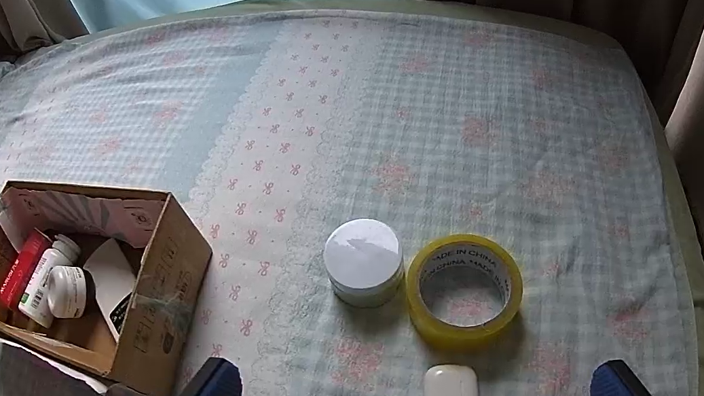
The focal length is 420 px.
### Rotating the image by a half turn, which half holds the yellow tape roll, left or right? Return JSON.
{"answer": "left"}

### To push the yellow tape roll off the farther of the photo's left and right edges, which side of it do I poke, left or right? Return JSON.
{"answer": "right"}

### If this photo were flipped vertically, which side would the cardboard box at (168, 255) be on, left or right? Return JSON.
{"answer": "left"}

